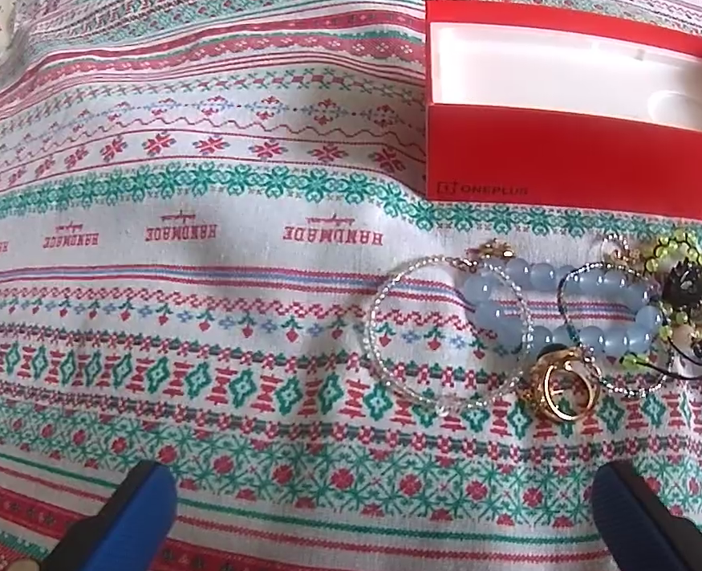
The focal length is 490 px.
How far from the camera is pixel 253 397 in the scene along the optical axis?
0.596ft

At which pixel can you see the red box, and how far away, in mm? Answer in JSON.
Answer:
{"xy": [592, 174], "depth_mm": 198}

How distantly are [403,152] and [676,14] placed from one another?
11.97 inches

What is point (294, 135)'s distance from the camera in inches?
9.53

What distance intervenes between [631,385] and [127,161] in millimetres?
256

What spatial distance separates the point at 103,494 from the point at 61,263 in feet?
0.414

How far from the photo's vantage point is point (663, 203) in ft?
0.670

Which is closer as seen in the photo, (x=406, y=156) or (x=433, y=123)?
(x=433, y=123)

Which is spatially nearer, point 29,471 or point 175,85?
point 29,471

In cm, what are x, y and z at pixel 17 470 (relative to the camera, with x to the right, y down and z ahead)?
(-15.2, 7.8, 17.3)

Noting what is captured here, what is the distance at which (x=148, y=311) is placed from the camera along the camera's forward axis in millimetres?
205

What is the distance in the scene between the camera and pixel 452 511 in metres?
0.146

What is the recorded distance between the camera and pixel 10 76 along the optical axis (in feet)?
1.221

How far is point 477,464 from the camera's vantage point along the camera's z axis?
0.159 meters

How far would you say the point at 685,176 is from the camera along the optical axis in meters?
0.186

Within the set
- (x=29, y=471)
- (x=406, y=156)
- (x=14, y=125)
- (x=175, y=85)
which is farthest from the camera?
(x=14, y=125)

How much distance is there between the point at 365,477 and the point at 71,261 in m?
0.184

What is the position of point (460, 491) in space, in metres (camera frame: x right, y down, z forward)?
(0.036, 0.068, 0.150)
